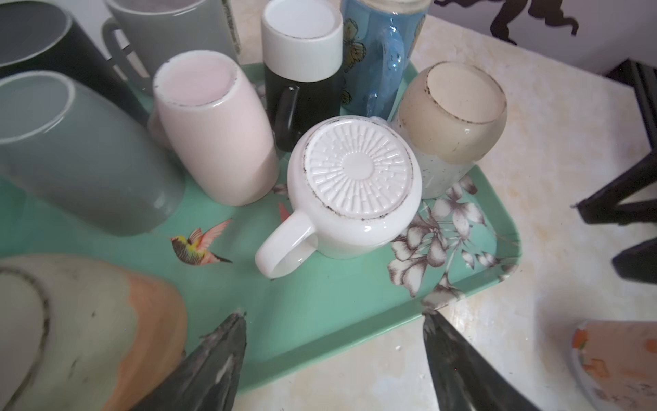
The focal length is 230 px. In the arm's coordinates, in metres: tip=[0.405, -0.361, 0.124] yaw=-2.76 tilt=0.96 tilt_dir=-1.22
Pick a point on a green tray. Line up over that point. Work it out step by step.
Green tray: pixel (313, 313)
Going straight down, the gripper lands at: (324, 328)
Error right in the picture ~ -0.009 m
Error up in the picture ~ 0.011 m
Picture right, in the arm's axes = (cos(yaw), sin(yaw)) = (cos(-2.76), sin(-2.76)) = (-0.928, -0.372)
Picture up, in the arm's axes = (-sin(yaw), cos(yaw)) = (0.372, -0.928)
Move = error right * picture right + error up * picture up = -0.009 * (-0.928, -0.372) + 0.011 * (0.372, -0.928) = (0.012, -0.007) m
Goal = tip + move = (0.405, -0.361) + (0.012, -0.007) = (0.417, -0.368) m
Length of the move = sqrt(0.012**2 + (-0.007)**2) = 0.014 m
Lined up before the move (within 0.02 m)? 0.014 < 0.02, so yes
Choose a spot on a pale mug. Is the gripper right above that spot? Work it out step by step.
Pale mug: pixel (450, 116)
Going straight down, the gripper lands at: (324, 328)
Error right in the picture ~ 0.090 m
Error up in the picture ~ 0.129 m
Picture right, in the arm's axes = (cos(yaw), sin(yaw)) = (cos(-2.76), sin(-2.76)) = (-0.928, -0.372)
Picture up, in the arm's axes = (-sin(yaw), cos(yaw)) = (0.372, -0.928)
Move = error right * picture right + error up * picture up = 0.090 * (-0.928, -0.372) + 0.129 * (0.372, -0.928) = (-0.036, -0.153) m
Goal = tip + move = (0.405, -0.361) + (-0.036, -0.153) = (0.369, -0.514) m
Length of the move = sqrt((-0.036)**2 + (-0.153)**2) = 0.157 m
Lined up (within 0.02 m)? 0.157 >= 0.02, so no
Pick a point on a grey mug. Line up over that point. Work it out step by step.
Grey mug: pixel (165, 27)
Going straight down, the gripper lands at: (324, 328)
Error right in the picture ~ -0.116 m
Error up in the picture ~ 0.174 m
Picture right, in the arm's axes = (cos(yaw), sin(yaw)) = (cos(-2.76), sin(-2.76)) = (-0.928, -0.372)
Picture up, in the arm's axes = (-sin(yaw), cos(yaw)) = (0.372, -0.928)
Move = error right * picture right + error up * picture up = -0.116 * (-0.928, -0.372) + 0.174 * (0.372, -0.928) = (0.172, -0.118) m
Goal = tip + move = (0.405, -0.361) + (0.172, -0.118) = (0.577, -0.479) m
Length of the move = sqrt(0.172**2 + (-0.118)**2) = 0.209 m
Lined up before the move (within 0.02 m)? 0.209 >= 0.02, so no
